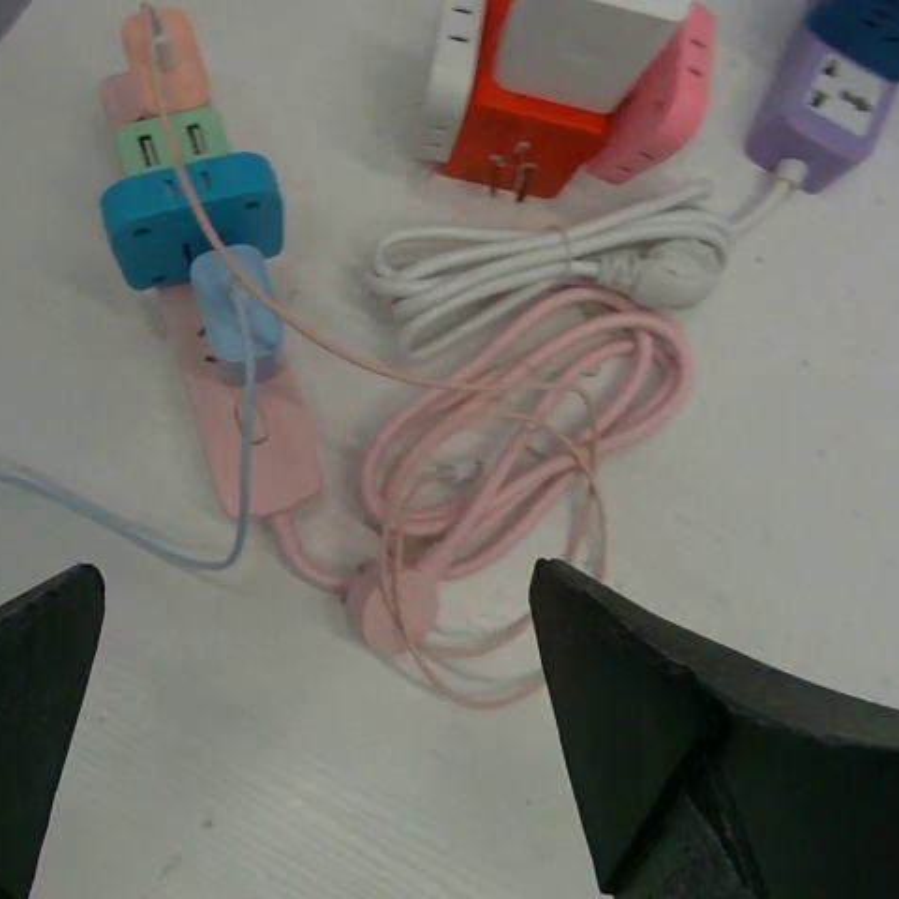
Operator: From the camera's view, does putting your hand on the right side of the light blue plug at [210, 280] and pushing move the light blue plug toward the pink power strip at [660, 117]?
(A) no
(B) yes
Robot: (A) no
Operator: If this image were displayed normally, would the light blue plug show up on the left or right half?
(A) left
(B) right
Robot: (A) left
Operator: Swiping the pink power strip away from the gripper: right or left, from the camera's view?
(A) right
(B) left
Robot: (A) right
